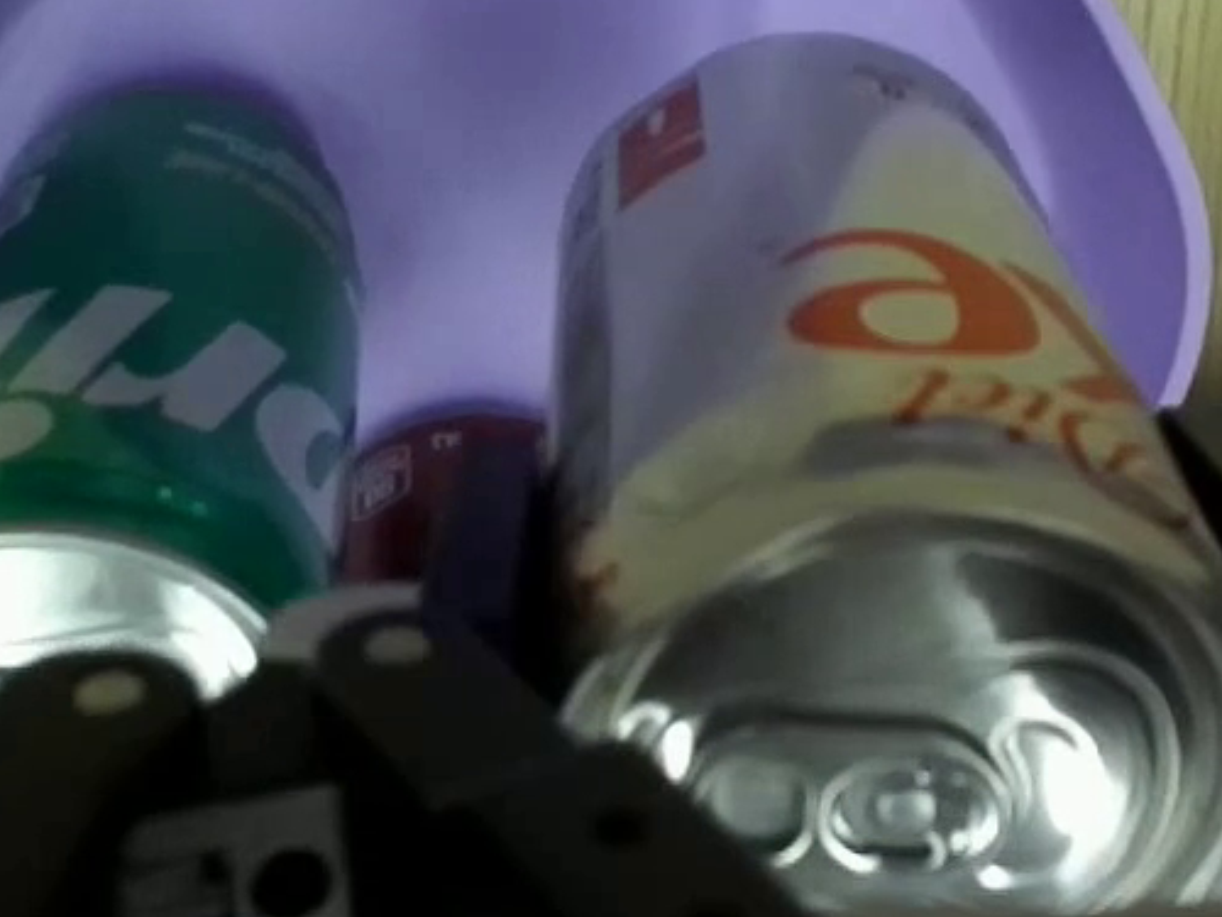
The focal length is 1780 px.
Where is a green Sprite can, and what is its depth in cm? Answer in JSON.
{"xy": [94, 512], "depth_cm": 17.8}
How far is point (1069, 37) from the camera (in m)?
0.255
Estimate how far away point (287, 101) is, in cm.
26.8
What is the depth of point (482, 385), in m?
0.297
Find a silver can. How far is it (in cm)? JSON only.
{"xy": [907, 592], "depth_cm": 12.7}
